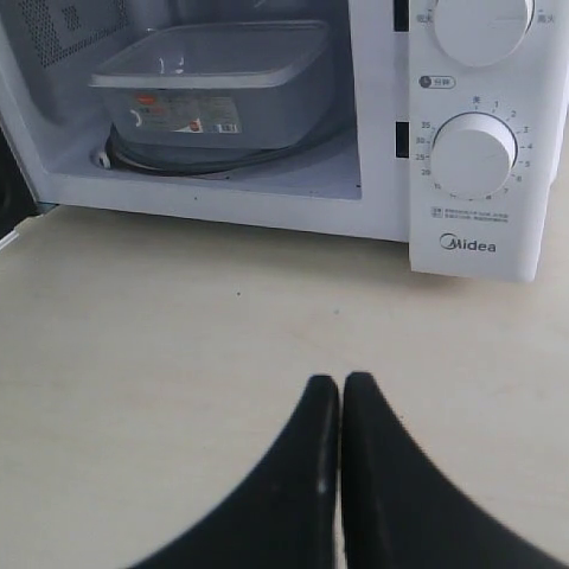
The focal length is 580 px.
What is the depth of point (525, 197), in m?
0.333
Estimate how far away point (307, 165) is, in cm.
46.2
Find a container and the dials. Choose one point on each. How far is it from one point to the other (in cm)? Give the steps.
Container: pixel (215, 83), depth ≈ 43.0 cm
Dials: pixel (474, 155), depth ≈ 31.1 cm
Gap in the image plane ≈ 17.9 cm
Depth gap = 43.0 - 31.1 = 11.9 cm
Distance = √(gap in the image plane² + depth gap²) = √(17.9² + 11.9²) = 21.5 cm
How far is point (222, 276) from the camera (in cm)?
43.7
